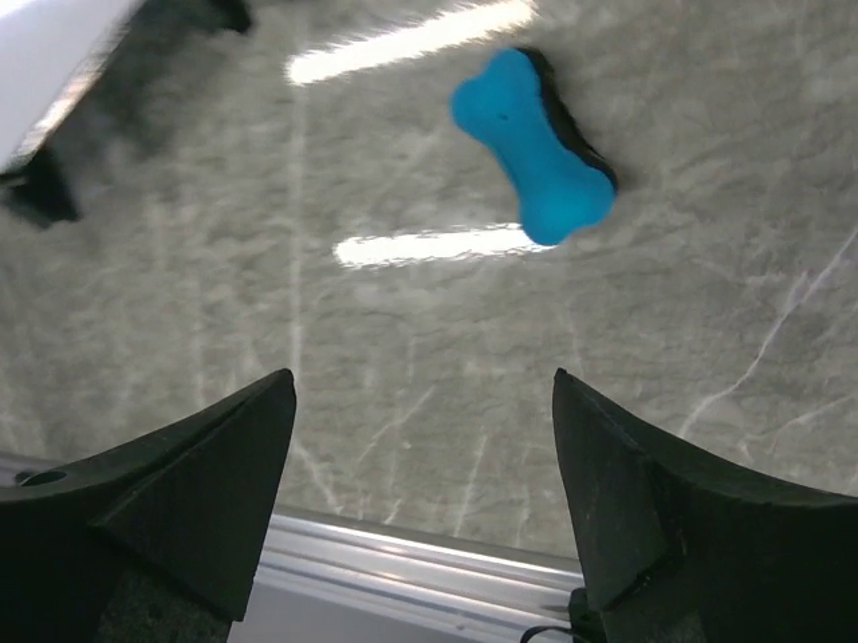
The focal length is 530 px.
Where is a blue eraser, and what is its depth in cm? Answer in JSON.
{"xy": [511, 107], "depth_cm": 19.2}
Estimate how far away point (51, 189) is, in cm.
26.1
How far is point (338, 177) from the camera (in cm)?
25.8
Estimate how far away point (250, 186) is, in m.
0.282
